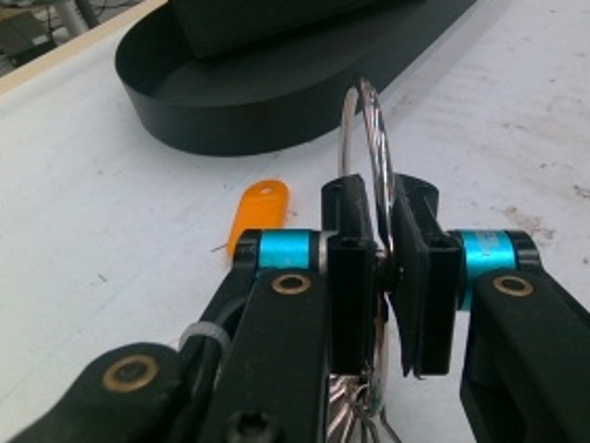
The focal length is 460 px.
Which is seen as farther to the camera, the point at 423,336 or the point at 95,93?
the point at 95,93

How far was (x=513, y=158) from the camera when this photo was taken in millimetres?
197

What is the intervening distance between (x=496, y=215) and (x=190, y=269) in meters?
0.13

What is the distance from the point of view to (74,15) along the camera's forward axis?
5.658 ft

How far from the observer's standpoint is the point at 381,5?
0.32 metres

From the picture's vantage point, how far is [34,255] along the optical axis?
21.1 centimetres

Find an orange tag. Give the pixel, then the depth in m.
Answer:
(259, 211), 0.198 m

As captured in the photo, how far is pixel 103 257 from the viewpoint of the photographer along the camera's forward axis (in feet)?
0.66

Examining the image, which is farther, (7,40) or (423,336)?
(7,40)

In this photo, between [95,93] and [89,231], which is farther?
[95,93]

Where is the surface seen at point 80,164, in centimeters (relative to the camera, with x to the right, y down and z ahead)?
(-11.2, -3.0, 25.0)

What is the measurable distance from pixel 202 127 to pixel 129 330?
9.8 cm

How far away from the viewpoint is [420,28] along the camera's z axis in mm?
251

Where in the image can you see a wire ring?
(366,156)

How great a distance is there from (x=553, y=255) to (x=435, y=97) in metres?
0.11

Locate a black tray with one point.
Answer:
(311, 70)

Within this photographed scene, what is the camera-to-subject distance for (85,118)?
28.1 cm

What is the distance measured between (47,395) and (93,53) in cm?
25.9

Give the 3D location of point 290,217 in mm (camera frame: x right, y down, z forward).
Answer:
(-1, -2, 198)

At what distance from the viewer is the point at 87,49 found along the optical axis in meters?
0.35
